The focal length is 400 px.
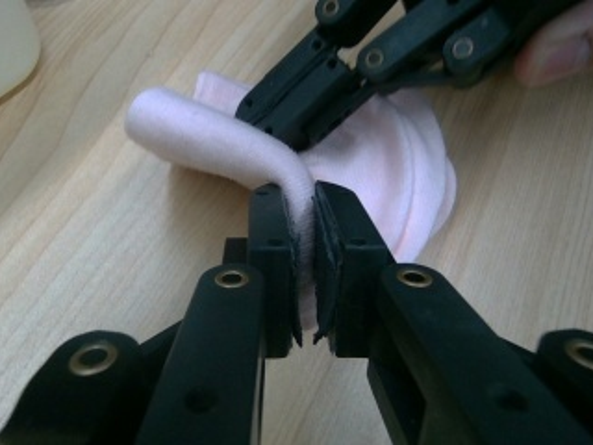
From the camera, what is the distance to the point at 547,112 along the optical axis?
18.3 centimetres

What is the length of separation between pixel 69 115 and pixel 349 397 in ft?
0.470

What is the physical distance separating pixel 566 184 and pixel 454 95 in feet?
0.188

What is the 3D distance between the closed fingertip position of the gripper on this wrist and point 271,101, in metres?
0.043

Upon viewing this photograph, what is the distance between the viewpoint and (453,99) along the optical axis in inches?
7.07

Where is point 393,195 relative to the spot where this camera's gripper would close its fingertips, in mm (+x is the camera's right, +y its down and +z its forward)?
(24, -10, 2)

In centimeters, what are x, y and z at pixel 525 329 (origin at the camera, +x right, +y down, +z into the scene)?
(7.4, 3.5, 13.5)

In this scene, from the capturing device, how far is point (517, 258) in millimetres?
147

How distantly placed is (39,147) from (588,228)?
20.7 centimetres

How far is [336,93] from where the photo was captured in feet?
0.396

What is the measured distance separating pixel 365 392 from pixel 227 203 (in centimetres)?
7.6

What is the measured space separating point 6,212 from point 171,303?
66mm

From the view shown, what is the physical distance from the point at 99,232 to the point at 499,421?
12.4 cm

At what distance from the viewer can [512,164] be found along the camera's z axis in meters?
0.166

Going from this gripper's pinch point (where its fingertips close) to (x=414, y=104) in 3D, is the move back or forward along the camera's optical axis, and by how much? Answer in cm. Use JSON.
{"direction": "forward", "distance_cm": 3.5}

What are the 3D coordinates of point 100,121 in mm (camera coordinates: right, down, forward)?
(-76, -39, 152)

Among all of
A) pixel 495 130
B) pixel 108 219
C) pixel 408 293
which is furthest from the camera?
pixel 495 130

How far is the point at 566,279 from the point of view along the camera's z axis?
0.477ft

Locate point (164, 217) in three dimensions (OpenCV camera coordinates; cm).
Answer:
(-4.6, -0.2, 13.7)

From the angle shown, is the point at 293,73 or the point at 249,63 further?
the point at 249,63

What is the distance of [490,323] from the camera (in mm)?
134

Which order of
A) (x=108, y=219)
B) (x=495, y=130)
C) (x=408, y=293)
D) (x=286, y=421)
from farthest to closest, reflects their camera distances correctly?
(x=495, y=130), (x=108, y=219), (x=286, y=421), (x=408, y=293)

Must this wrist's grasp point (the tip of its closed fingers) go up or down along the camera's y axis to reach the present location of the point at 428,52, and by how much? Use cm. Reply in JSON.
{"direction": "up", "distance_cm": 4.8}

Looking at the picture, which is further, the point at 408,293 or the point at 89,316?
the point at 89,316

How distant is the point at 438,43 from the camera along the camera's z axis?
0.111 meters

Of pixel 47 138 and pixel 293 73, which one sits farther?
pixel 47 138

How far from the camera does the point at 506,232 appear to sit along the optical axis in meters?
0.151
